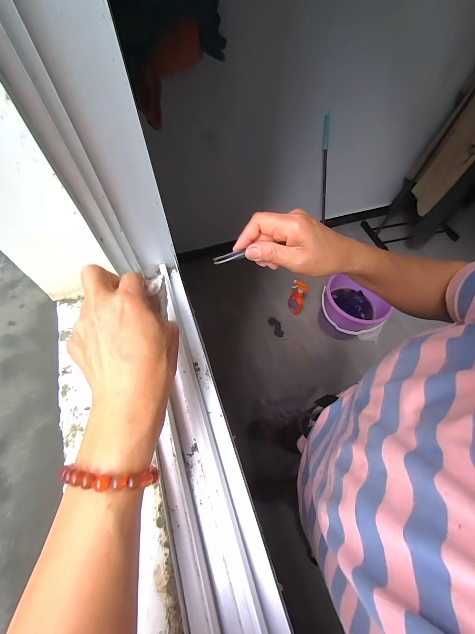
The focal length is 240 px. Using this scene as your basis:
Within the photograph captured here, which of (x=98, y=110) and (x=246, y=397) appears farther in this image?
(x=246, y=397)

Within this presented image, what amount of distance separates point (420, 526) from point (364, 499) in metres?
0.044

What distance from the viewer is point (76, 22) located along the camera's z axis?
0.483 ft

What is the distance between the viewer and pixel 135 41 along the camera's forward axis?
1.679 ft

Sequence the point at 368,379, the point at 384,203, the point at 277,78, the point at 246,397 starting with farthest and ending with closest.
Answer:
the point at 384,203
the point at 246,397
the point at 277,78
the point at 368,379

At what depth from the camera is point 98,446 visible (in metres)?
0.143

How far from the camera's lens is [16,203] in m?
0.215

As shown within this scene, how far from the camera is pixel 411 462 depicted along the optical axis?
0.510 ft

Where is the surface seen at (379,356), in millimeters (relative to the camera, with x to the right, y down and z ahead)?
(799, 220, 1354)

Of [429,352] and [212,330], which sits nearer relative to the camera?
[429,352]

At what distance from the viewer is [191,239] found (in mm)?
1427

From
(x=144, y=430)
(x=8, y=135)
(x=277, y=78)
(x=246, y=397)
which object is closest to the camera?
(x=144, y=430)

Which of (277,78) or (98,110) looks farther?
(277,78)

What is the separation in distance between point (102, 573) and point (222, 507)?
4.75 inches

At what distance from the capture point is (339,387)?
1315 mm

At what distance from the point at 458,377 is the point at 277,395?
1166 mm

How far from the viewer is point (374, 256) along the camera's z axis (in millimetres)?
263

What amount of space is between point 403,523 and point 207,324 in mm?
1241

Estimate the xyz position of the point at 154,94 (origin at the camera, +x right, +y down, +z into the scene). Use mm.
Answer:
(-217, -582, 631)

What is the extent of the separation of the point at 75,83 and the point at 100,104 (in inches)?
0.66

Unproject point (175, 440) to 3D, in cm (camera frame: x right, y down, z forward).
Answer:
(-6.0, 12.0, 23.4)

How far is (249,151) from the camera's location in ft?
3.713

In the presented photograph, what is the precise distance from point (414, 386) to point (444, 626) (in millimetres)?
130
